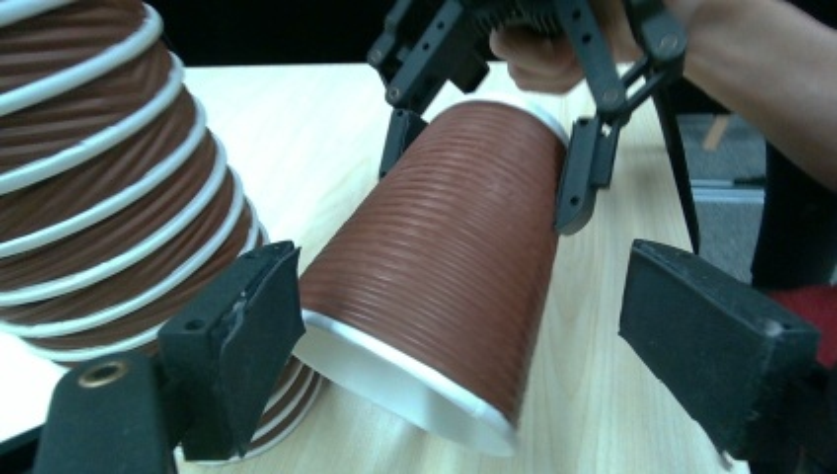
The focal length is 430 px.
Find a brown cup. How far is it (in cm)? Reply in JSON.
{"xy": [425, 281], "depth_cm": 11.2}
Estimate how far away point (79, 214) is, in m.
0.106
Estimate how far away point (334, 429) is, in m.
0.208
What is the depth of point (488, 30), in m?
0.183
